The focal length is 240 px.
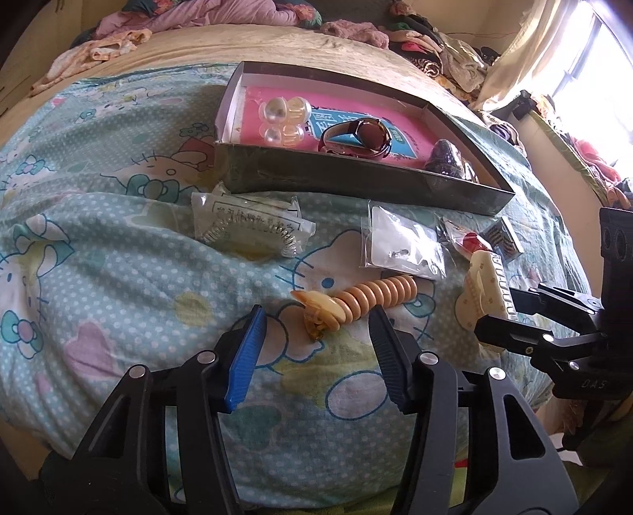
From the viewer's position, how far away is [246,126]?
0.199 m

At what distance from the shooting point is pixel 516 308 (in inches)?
5.68

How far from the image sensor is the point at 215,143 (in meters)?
0.115

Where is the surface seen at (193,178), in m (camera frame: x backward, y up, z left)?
(-0.153, 0.053, 0.088)

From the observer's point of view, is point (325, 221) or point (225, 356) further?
point (325, 221)

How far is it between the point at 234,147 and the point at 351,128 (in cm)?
13.2

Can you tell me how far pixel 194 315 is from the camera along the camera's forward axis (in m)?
0.107

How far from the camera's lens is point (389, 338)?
0.089m

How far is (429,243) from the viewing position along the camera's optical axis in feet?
0.537

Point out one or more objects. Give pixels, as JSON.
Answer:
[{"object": "tan spiral hair tie", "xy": [356, 300]}, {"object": "bagged wire coil", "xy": [249, 229]}]

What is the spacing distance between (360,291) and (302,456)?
0.094 m

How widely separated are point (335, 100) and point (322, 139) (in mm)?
154

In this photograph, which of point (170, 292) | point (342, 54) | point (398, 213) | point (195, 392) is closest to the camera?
point (195, 392)

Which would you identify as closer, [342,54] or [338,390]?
[338,390]

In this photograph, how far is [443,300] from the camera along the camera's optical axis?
0.154 m

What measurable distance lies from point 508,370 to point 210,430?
0.213 m

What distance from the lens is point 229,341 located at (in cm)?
8.5

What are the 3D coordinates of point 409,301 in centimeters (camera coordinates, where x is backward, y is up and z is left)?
(-14.8, -3.1, -6.0)
